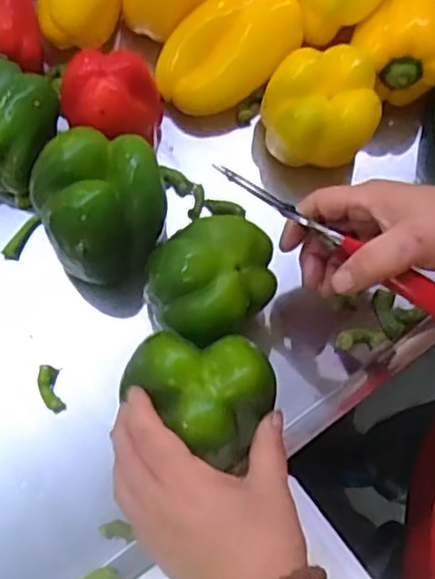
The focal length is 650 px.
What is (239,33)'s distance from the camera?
516 mm

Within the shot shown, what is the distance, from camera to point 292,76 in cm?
48.7

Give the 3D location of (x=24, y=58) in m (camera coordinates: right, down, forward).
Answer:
(-0.152, -0.181, 0.510)

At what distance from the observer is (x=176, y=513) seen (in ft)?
1.13

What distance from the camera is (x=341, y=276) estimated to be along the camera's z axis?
396mm

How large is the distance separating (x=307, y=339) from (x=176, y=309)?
7.90 inches

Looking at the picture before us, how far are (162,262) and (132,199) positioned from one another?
4.8 cm

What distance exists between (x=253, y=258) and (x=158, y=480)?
6.38 inches

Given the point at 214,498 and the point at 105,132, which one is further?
the point at 105,132

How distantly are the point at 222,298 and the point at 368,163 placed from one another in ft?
0.74

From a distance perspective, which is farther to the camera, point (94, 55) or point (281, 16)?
point (281, 16)

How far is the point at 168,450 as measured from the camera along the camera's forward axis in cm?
36.0

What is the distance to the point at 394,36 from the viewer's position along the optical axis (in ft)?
1.67

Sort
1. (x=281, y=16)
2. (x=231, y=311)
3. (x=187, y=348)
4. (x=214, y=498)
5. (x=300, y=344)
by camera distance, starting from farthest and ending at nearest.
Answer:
(x=300, y=344) > (x=281, y=16) > (x=231, y=311) > (x=187, y=348) > (x=214, y=498)

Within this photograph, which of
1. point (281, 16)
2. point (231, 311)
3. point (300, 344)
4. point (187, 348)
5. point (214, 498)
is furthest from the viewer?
point (300, 344)

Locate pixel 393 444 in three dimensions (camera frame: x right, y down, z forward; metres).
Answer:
(0.272, 0.241, 1.022)

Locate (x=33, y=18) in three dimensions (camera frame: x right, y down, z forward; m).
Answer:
(-0.146, -0.214, 0.515)

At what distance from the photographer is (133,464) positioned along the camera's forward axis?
14.55 inches

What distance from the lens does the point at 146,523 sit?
1.177 ft

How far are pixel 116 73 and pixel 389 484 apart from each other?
827 millimetres

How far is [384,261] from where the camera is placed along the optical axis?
38.2cm

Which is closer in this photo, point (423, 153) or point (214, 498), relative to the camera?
point (214, 498)

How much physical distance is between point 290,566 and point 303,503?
12.8 cm
